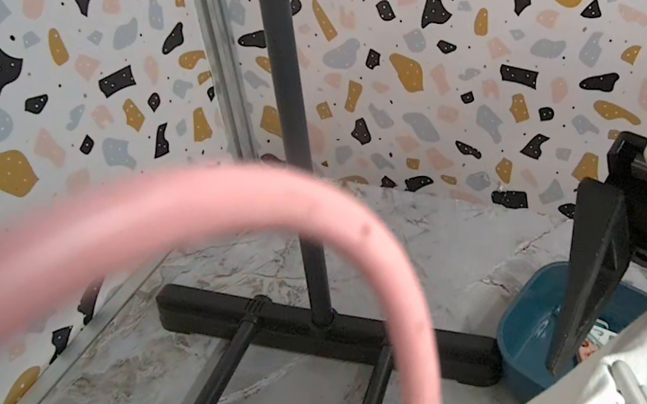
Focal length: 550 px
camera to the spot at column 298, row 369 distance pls 61.9 cm
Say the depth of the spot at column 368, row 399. 54.9 cm
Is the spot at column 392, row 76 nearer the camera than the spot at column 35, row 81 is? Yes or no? no
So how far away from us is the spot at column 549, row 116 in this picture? 72.5 cm
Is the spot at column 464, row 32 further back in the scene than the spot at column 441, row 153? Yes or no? no
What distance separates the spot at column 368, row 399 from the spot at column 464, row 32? 44.5 cm
